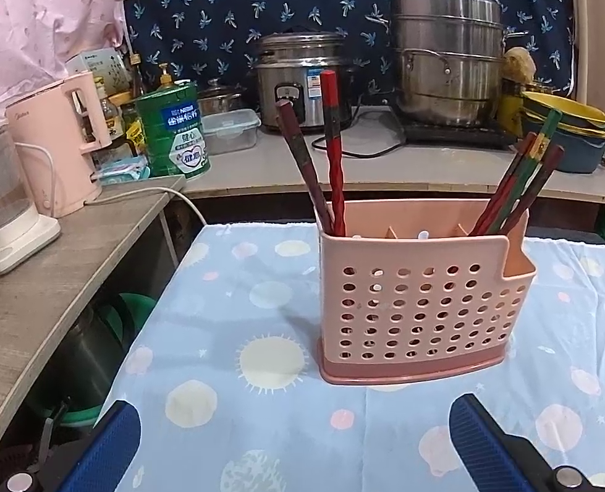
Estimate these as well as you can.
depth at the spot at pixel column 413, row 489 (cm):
22.8
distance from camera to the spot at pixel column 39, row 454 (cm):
42.6
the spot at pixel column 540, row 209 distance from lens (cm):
73.6
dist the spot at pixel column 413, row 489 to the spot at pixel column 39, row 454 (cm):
55.7
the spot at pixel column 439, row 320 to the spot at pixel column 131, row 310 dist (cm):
64.9
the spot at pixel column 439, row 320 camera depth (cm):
28.3
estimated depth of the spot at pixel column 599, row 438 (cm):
22.7
